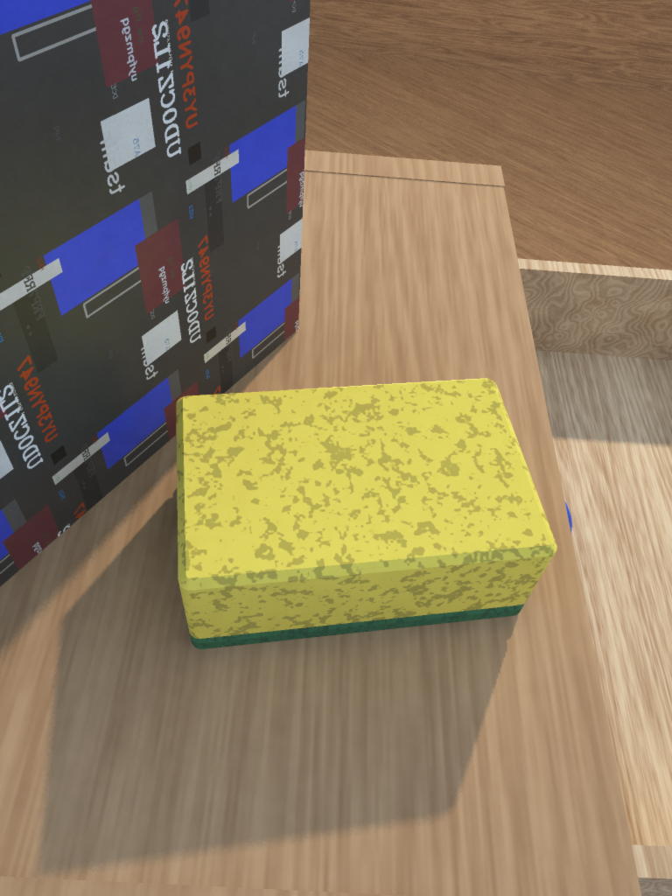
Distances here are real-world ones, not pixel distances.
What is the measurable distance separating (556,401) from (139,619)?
0.852 ft

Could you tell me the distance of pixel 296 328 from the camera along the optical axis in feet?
0.907

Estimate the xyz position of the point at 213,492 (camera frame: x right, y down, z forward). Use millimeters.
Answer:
(-31, 11, 186)

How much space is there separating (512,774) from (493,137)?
11.008 feet

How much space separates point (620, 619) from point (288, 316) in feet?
0.617

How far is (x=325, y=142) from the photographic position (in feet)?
9.975

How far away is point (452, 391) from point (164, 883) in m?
0.144

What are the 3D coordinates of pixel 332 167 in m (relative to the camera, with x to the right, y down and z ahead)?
(-0.001, -0.134, 0.350)

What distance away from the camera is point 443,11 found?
3.395m

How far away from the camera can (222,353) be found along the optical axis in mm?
241

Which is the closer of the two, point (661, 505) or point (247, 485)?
point (247, 485)

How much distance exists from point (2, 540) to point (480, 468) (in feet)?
0.426

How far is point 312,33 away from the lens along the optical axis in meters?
3.558

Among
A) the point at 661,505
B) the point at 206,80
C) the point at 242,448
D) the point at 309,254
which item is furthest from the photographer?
the point at 661,505

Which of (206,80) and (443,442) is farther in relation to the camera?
(443,442)

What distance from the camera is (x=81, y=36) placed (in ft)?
0.457

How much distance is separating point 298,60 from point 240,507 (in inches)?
4.77

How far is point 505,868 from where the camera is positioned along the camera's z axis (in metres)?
0.171

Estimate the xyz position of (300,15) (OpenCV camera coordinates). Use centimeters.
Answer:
(-0.9, -11.2, 18.8)

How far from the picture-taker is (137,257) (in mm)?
184

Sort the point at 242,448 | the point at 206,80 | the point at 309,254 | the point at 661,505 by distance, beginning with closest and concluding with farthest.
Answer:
the point at 206,80 < the point at 242,448 < the point at 309,254 < the point at 661,505

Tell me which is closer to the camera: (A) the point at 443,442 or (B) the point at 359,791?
(B) the point at 359,791

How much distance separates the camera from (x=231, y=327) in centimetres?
23.7
